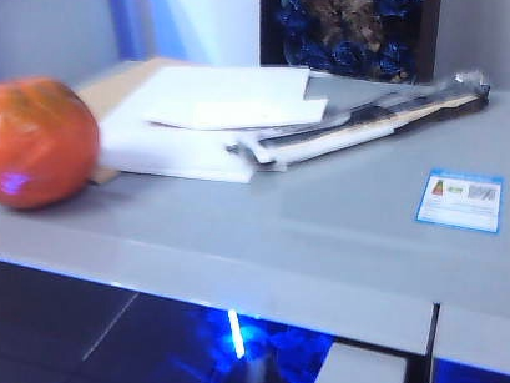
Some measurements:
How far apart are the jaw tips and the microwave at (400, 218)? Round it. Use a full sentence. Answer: From the end effector fingertips to the microwave at (400, 218) it is 23 cm.
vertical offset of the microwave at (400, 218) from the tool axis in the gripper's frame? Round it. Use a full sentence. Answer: In the tool frame, the vertical correction needed to align with the microwave at (400, 218) is 12 cm down.
